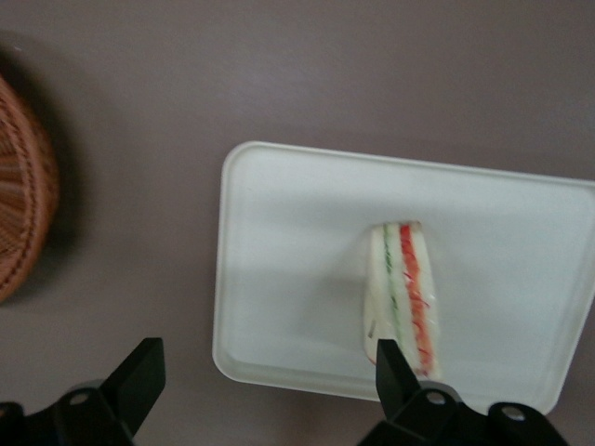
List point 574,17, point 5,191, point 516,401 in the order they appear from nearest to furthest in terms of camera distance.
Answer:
point 574,17 < point 5,191 < point 516,401

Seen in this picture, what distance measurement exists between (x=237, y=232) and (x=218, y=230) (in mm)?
21

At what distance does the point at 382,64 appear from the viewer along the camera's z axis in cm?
32.7

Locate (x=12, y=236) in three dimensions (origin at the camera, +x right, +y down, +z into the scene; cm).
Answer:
(-30.3, 0.9, 37.8)

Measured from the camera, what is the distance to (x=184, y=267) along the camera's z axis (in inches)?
15.32

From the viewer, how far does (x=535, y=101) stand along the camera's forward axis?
325mm

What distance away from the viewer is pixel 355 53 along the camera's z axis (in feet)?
1.070

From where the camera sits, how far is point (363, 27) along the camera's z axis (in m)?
0.320

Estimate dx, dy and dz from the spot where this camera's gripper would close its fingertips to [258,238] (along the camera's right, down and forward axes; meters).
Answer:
(-0.030, -0.042, 0.211)

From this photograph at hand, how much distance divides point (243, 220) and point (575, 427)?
1.415ft

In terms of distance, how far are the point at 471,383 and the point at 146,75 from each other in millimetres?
467

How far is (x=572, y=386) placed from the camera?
1.275 feet

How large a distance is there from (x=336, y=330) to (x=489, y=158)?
0.233m

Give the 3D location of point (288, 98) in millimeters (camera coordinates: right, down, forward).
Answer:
(-11, -122, 340)

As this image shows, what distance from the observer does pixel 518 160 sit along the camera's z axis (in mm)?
337

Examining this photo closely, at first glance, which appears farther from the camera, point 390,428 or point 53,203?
point 53,203

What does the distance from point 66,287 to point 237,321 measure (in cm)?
19.8

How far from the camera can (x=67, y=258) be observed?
395mm

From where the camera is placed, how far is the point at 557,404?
395 mm

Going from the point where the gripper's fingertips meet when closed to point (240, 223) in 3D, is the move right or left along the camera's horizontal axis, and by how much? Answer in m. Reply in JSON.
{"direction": "left", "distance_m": 0.049}

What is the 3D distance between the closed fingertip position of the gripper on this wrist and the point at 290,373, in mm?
271

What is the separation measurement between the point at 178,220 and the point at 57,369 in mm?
251

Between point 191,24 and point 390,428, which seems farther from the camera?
point 191,24

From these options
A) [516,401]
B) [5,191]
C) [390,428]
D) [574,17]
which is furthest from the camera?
[516,401]

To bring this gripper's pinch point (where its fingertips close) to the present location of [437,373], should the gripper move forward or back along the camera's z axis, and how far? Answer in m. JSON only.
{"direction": "forward", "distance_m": 0.124}

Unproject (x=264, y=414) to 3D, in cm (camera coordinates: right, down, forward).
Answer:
(-4.2, 22.3, 42.8)

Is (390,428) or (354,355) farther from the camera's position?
(354,355)
